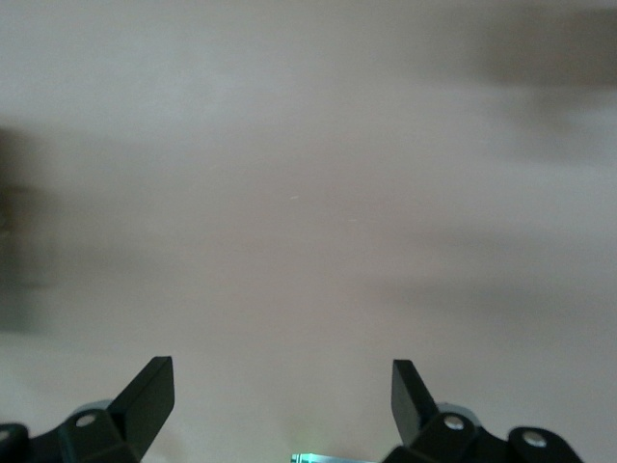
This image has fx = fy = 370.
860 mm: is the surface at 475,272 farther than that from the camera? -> No.
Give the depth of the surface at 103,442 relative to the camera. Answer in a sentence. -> It's roughly 103 mm from the lens.
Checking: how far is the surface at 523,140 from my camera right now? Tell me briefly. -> Roughly 527 mm.
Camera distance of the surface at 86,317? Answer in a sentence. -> I'd estimate 654 mm.
